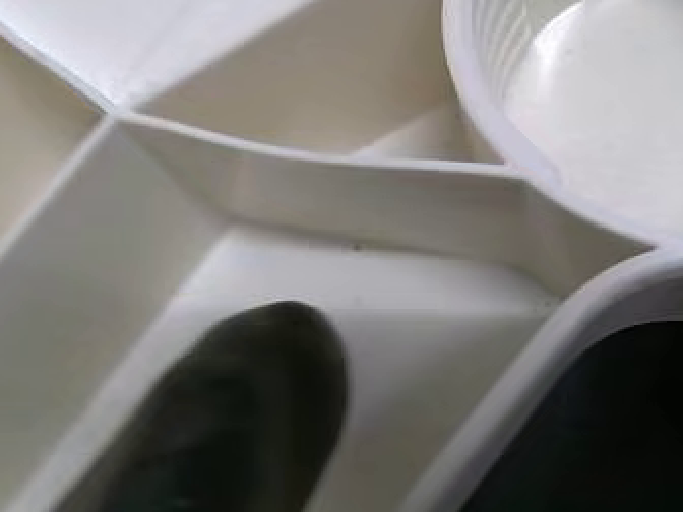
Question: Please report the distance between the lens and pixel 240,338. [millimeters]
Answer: 90 mm.

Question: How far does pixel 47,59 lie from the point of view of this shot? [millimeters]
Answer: 124 mm.

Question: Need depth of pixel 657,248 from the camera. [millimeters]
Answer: 78 mm.

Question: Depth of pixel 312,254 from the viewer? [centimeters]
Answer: 12.0 cm.

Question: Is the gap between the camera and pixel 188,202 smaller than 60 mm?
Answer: No.

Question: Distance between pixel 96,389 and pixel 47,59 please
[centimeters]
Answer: 4.7 cm.

